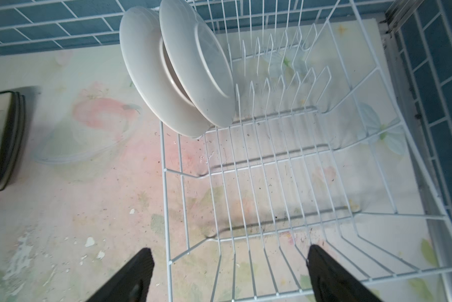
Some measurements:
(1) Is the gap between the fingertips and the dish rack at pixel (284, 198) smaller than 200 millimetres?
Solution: Nope
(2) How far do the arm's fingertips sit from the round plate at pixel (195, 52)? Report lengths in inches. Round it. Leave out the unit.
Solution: 9
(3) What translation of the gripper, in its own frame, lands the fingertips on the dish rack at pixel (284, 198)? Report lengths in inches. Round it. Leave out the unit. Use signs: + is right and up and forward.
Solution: [4, -5, 8]
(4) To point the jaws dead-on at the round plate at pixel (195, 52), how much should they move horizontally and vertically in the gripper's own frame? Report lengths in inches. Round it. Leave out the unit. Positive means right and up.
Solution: [-2, 4]
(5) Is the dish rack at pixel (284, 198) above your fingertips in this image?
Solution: Yep
